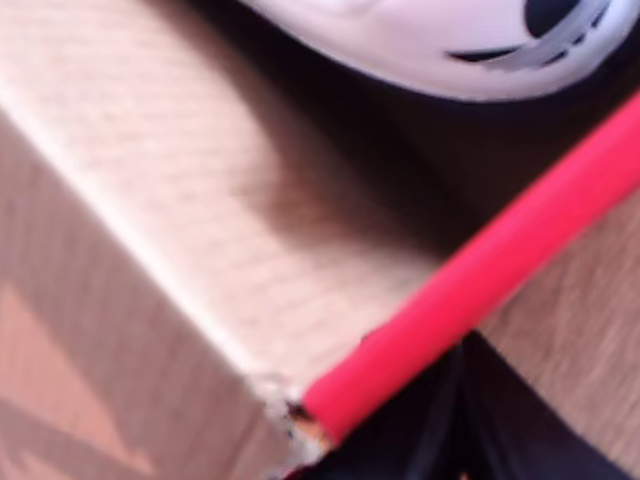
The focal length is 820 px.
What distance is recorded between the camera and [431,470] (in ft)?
0.313

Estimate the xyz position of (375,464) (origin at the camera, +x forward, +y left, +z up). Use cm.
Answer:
(9.2, -0.6, -2.5)

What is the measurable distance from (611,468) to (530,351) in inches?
4.06

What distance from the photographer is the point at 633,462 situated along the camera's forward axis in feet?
0.592

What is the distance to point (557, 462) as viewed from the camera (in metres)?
0.088

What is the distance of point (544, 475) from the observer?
8.6cm

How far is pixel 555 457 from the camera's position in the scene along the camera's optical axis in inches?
3.52

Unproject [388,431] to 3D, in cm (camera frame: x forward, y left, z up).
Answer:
(9.8, -0.8, -2.3)

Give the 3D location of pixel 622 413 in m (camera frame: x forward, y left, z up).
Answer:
(0.180, -0.068, -0.039)

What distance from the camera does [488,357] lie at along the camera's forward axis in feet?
0.388

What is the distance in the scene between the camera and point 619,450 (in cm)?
18.1

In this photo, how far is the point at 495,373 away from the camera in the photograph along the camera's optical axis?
113 mm

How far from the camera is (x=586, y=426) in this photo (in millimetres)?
184
